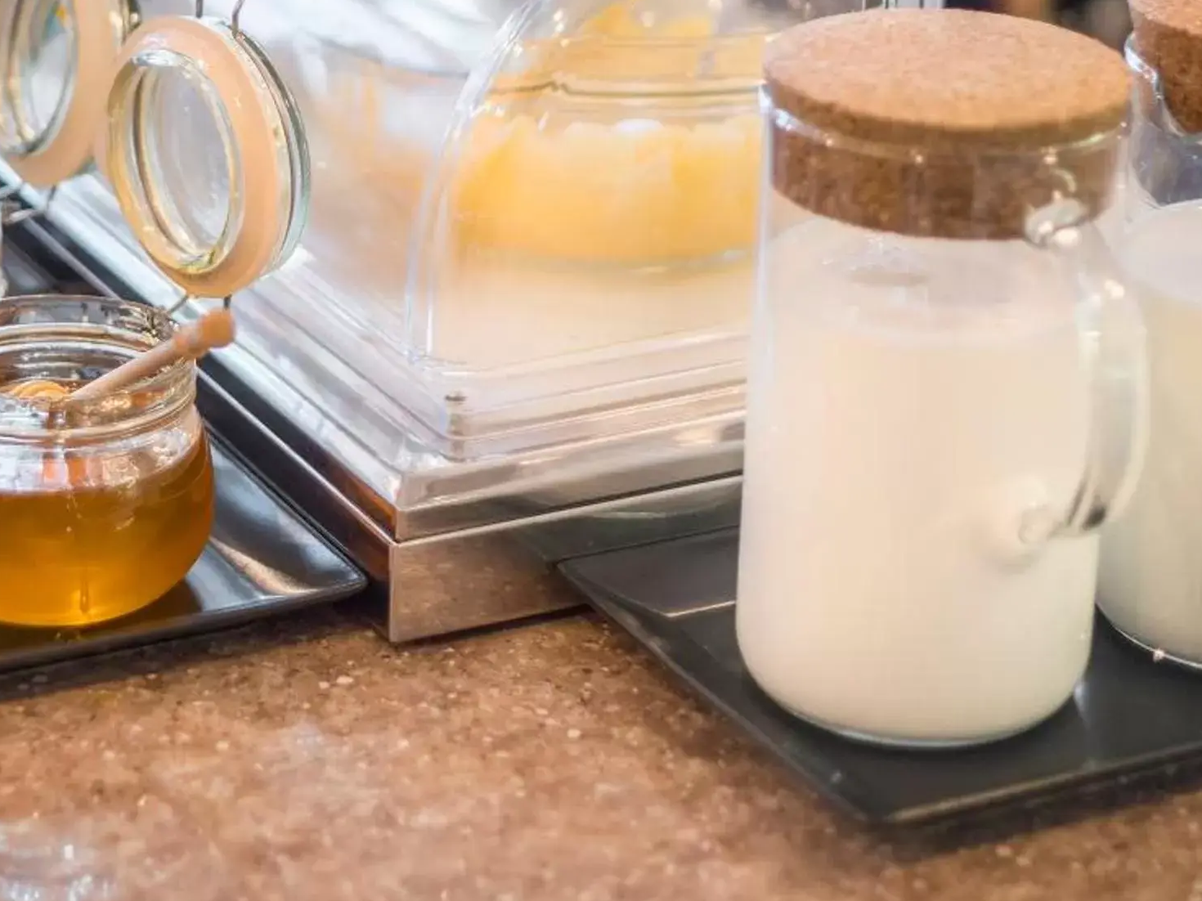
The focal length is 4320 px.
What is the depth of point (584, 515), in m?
1.426
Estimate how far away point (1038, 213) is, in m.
1.248
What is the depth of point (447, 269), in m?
1.463
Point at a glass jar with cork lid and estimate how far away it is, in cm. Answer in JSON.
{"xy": [930, 370], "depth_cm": 125.2}
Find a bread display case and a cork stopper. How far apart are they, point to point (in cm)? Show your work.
Bread display case: at (425, 50), depth ≈ 153.5 cm
Cork stopper: at (943, 120), depth ≈ 123.8 cm
Difference in the image plane ≈ 14.5 cm
Depth difference = 153.5 − 123.8 = 29.7 cm
Distance = √(difference in the image plane² + depth difference²) = √(14.5² + 29.7²) = 33.1 cm
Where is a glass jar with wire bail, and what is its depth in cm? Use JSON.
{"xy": [51, 461], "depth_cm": 135.3}
